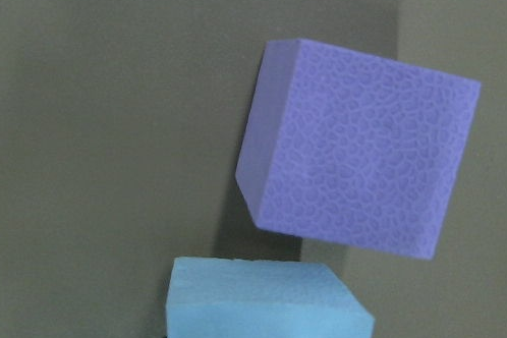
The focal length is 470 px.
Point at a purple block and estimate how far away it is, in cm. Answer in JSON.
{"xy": [354, 142], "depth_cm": 14.7}
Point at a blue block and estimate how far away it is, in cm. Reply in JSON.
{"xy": [227, 304], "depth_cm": 13.9}
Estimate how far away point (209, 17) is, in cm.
19.6
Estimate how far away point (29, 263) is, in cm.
20.5
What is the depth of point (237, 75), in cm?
20.1
